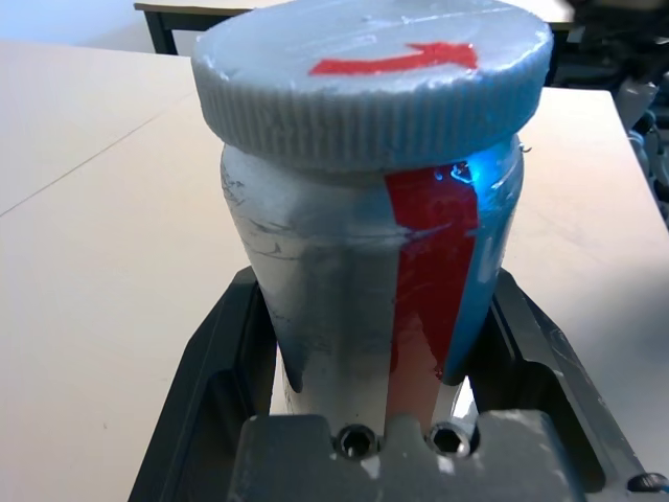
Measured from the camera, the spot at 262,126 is 2.5 inches away.
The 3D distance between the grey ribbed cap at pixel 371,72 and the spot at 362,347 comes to 2.1 inches.
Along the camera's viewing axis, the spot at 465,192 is 2.7 inches out.
